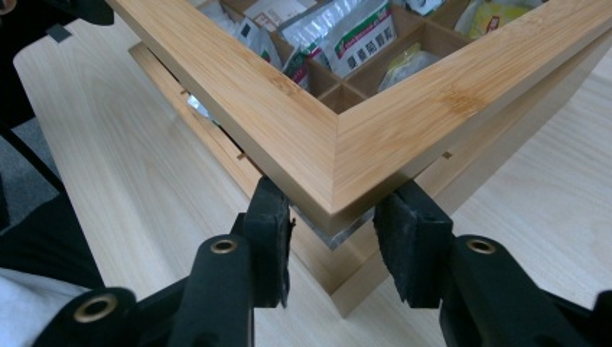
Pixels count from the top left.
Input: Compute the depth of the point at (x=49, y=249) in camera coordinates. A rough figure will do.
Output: 325 mm.
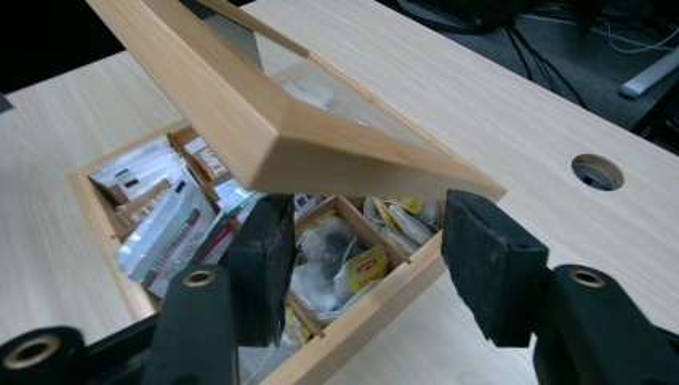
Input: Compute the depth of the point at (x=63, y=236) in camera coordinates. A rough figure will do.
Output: 319 mm.
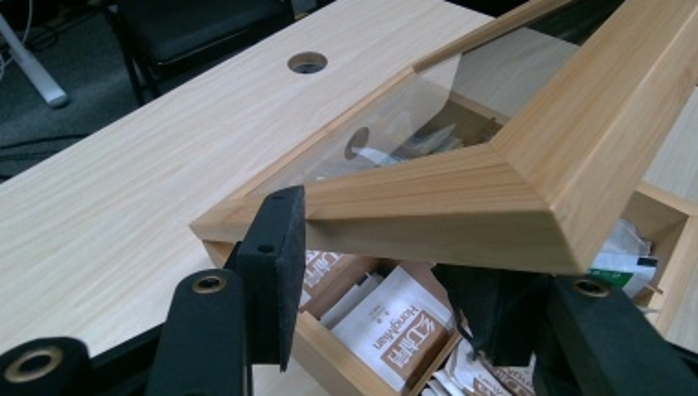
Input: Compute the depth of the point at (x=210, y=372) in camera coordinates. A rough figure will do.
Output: 52 mm.
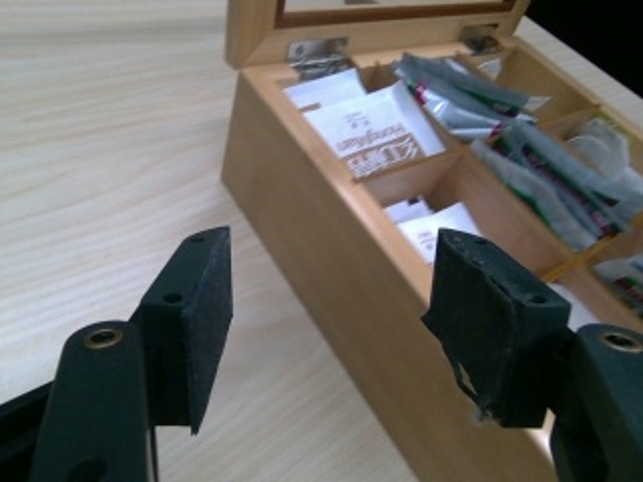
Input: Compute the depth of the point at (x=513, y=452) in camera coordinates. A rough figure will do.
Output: 139 mm.
